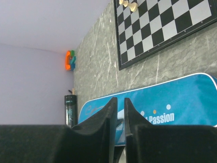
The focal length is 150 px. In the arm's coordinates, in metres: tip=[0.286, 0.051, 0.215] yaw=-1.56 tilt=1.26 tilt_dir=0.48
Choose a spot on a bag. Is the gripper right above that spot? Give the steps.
Bag: at (183, 98)
Spot straight below the gripper: (205, 100)
Error right in the image ≈ -0.042 m
Error up in the image ≈ 0.004 m
Image right, in the arm's axes = (cos(yaw), sin(yaw)) = (cos(-1.56), sin(-1.56)) = (0.011, -1.000)
Image up, in the arm's axes = (-sin(yaw), cos(yaw)) = (1.000, 0.011)
Move = error right × image right + error up × image up = -0.042 × (0.011, -1.000) + 0.004 × (1.000, 0.011) = (0.004, 0.042) m
Goal = tip + move = (0.286, 0.051) + (0.004, 0.042) = (0.290, 0.093) m
Length of the move = √(0.004² + 0.042²) = 0.042 m
Lined up (within 0.02 m)? 0.042 ≥ 0.02, so no
